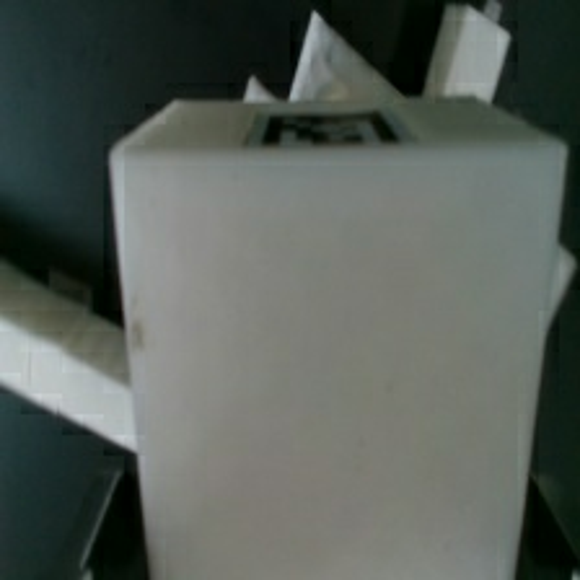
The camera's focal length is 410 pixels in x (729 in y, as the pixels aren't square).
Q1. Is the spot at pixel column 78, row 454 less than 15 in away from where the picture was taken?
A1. yes

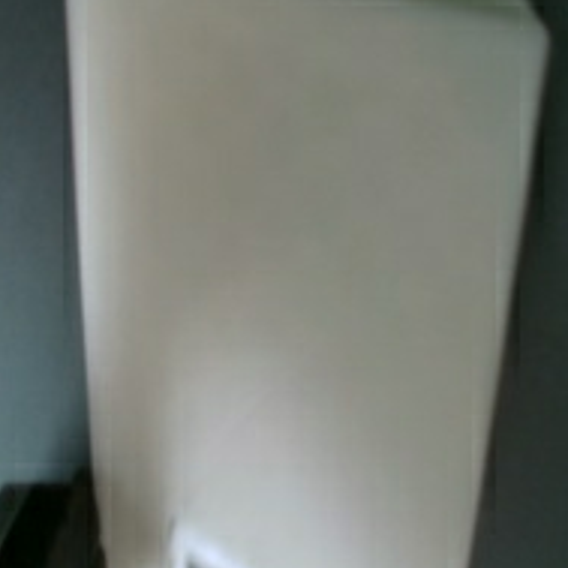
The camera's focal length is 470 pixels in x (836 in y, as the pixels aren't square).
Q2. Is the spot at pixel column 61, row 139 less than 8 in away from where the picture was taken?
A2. yes

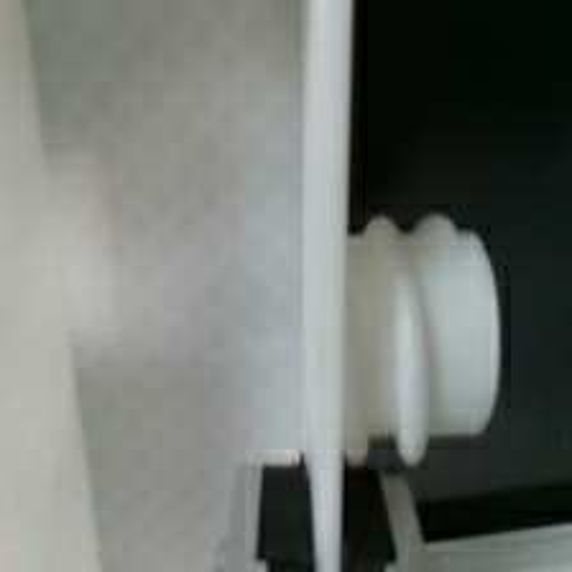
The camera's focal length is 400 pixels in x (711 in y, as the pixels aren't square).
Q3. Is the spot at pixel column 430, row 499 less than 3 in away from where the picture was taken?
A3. no

